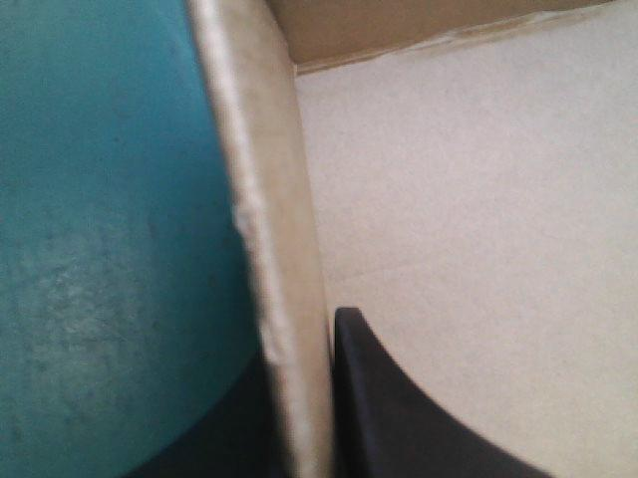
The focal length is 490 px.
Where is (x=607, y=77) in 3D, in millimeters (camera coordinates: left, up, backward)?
(-89, 42, -152)

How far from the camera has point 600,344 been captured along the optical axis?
6.15 inches

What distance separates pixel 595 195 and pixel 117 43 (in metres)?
0.152

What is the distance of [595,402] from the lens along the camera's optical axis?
0.158 metres

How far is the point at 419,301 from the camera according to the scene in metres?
0.155

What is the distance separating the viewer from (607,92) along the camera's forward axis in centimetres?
15.1

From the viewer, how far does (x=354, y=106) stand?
155mm

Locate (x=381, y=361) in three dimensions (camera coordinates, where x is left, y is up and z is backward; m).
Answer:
(-0.012, -0.027, -0.089)

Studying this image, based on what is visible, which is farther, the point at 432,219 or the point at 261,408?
the point at 432,219

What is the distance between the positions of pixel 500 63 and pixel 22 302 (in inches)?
6.55

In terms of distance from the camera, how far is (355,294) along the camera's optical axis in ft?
0.505

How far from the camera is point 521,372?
0.157 meters

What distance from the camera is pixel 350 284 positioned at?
154mm

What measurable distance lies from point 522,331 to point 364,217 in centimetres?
6.1

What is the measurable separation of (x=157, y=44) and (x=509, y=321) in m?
0.137

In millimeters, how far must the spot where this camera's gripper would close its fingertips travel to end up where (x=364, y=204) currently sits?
50

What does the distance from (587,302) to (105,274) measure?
0.495 feet

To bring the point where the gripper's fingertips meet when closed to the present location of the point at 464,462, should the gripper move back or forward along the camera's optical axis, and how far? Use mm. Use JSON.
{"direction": "back", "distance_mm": 61}

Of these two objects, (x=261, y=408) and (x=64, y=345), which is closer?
(x=261, y=408)

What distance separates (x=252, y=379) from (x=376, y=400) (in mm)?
22

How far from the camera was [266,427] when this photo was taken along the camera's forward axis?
70 mm

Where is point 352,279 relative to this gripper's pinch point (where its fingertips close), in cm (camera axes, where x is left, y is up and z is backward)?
(-1.0, 1.1, -3.4)

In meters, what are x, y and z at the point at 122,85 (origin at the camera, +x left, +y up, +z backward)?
(0.058, 0.039, -0.150)

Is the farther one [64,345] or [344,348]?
[64,345]

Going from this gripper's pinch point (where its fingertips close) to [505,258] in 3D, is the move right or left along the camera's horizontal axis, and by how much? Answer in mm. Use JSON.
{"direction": "right", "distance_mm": 58}
